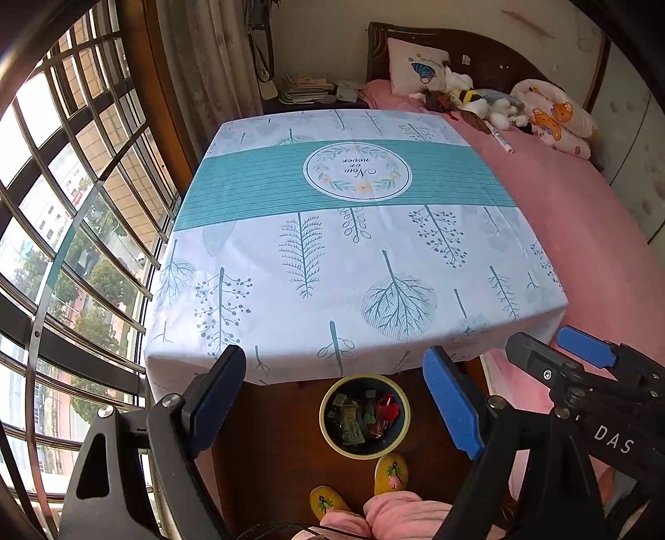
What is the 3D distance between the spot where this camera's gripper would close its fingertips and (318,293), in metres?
0.177

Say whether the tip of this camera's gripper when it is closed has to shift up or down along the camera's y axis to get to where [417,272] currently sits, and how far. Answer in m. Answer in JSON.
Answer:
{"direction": "up", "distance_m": 0.045}

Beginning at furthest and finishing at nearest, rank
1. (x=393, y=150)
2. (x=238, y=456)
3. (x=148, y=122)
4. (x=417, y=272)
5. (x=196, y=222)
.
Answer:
(x=238, y=456) → (x=148, y=122) → (x=393, y=150) → (x=196, y=222) → (x=417, y=272)

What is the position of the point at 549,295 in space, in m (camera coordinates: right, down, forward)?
(0.351, 0.024, 0.298)

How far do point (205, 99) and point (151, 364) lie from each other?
914 millimetres

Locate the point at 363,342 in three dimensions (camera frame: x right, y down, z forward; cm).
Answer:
(3.6, 6.8, 27.3)

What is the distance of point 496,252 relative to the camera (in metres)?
0.339

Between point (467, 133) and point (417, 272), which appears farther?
point (467, 133)

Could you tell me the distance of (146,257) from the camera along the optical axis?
0.641 m

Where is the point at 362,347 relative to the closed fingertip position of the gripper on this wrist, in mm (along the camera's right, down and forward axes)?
(35, 39, 142)

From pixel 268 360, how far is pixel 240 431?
2.330 ft

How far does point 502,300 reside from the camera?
297mm

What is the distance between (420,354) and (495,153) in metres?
0.934

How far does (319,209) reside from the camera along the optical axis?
379 millimetres

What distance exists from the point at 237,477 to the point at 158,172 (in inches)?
44.56

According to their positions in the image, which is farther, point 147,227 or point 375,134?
point 147,227

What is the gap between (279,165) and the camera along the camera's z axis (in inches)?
17.55

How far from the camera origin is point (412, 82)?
957mm

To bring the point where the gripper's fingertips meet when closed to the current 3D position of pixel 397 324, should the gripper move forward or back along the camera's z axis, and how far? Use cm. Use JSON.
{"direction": "forward", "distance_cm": 15.3}

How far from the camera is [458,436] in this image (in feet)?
0.230

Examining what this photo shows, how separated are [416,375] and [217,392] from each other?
35.71 inches

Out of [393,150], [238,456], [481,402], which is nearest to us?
[481,402]

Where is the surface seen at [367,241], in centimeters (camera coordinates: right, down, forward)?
(4.9, -5.4, 34.6)

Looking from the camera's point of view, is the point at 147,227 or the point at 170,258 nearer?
the point at 170,258

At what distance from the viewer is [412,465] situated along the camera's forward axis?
68.5 cm

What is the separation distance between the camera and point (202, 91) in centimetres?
65.0

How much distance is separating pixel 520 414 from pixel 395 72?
145.4cm
